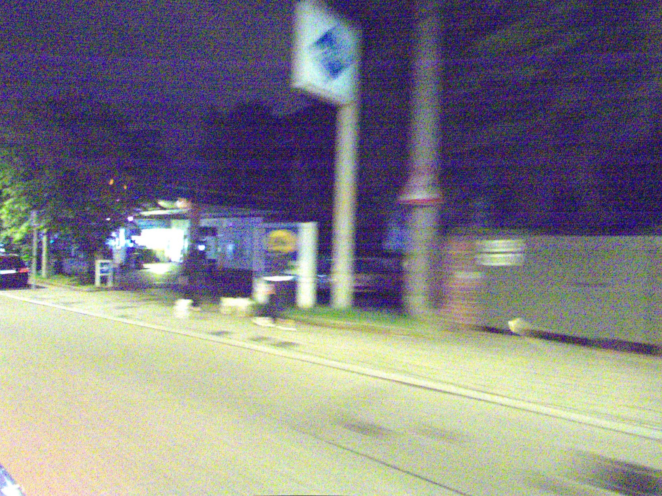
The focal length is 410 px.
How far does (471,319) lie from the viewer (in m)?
6.93

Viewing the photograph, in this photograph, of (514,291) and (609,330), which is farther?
(514,291)

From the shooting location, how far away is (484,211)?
10110mm

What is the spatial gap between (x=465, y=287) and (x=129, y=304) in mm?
9901

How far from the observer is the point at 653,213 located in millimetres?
13397

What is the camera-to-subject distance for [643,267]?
5.58m

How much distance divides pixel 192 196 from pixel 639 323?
20.5m

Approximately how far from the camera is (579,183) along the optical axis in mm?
18145

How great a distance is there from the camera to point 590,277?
602cm

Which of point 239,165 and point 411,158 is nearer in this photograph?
point 411,158

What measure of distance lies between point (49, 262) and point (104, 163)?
28.8ft

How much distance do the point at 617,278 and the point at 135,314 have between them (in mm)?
9879

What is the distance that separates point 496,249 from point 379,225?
22599 mm

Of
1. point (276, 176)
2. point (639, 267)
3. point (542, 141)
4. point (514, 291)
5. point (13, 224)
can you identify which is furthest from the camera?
point (276, 176)

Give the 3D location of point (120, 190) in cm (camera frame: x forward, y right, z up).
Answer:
(1773, -934, 249)

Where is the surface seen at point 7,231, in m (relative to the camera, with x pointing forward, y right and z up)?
(24.18, -19.96, 1.00)

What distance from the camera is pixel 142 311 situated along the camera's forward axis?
1063 cm

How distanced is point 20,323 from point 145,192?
39.5 feet

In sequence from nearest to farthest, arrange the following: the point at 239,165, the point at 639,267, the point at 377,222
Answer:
1. the point at 639,267
2. the point at 377,222
3. the point at 239,165

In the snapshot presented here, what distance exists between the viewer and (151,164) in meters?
18.3

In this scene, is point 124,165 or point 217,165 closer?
point 124,165

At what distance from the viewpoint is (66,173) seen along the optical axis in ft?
52.4

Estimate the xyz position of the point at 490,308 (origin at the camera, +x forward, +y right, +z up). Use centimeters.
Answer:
(690, 258, -96)
